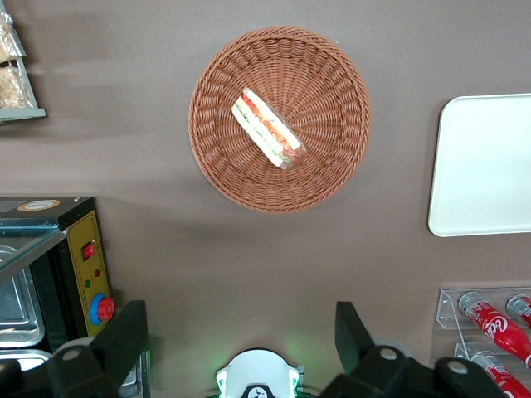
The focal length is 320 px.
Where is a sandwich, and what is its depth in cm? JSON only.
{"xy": [267, 131], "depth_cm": 47.7}
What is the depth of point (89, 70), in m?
0.535
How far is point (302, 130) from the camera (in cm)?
56.1
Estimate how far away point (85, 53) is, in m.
0.527
